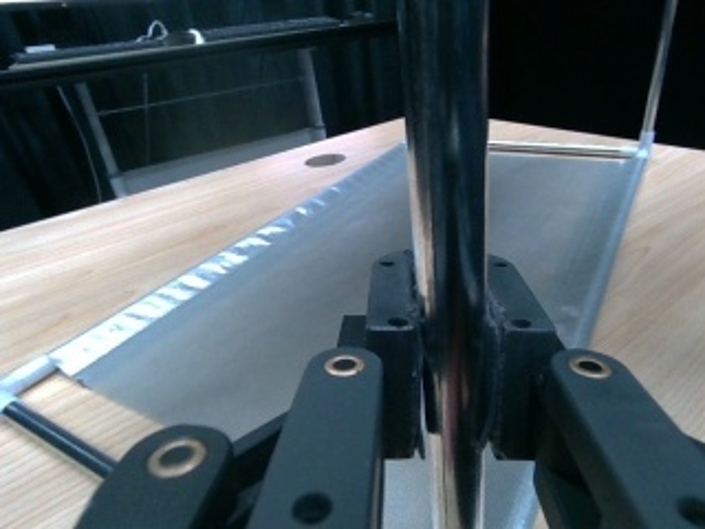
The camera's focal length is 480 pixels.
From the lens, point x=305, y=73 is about 1.821 m away.
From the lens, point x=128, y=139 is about 1.676 m away.
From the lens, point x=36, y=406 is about 0.257 m away.
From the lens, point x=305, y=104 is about 1.904 m away.
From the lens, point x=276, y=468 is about 0.055 m away.
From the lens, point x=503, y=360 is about 0.077 m away.
